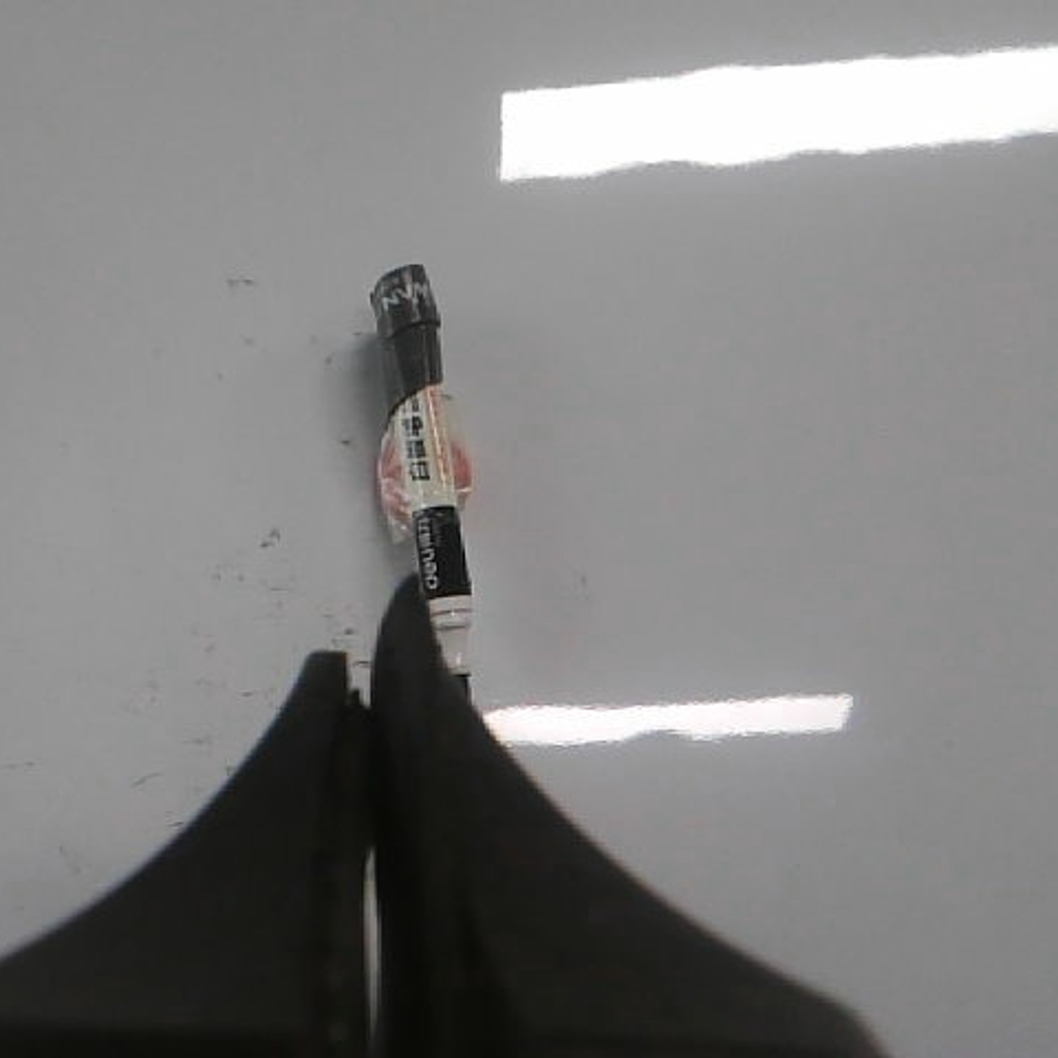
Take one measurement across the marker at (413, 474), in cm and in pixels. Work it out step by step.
True size ≈ 2.9 cm
Opposite edges: (380, 476), (468, 472)
Size in pixels = √((468 − 380)² + (476 − 472)²) = 88 px
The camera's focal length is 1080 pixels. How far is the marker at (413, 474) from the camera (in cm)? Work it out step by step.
Depth = focal length × true size / size in pixels = 1080 × 2.9 / 88 = 35.6 cm
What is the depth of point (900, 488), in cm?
34.8
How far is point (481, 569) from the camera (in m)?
0.348
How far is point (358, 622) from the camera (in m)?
0.344
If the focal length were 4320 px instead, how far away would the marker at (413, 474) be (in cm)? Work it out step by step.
Depth = focal length × true size / size in pixels = 4320 × 2.9 / 88 = 142.4 cm
